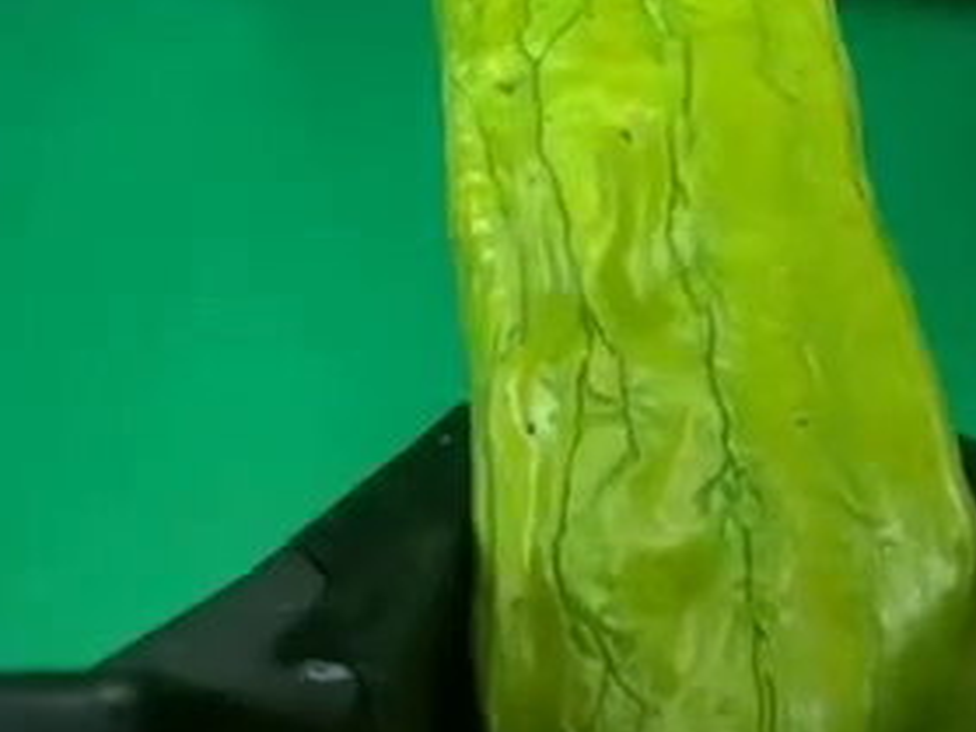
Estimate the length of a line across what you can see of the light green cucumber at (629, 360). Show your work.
Actual size ≈ 3.4 cm
Edge pixels: (470, 371), (921, 342)
Size in pixels = √((921 − 470)² + (371 − 342)²) = 452 px
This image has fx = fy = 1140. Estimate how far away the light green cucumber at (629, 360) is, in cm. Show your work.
Depth = focal length × actual size ÷ size in pixels = 1140 × 3.4 ÷ 452 = 8.6 cm
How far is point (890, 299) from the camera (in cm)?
8.7
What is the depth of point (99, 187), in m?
0.236
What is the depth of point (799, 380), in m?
0.080
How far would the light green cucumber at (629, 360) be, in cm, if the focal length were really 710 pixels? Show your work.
Depth = focal length × actual size ÷ size in pixels = 710 × 3.4 ÷ 452 = 5.3 cm
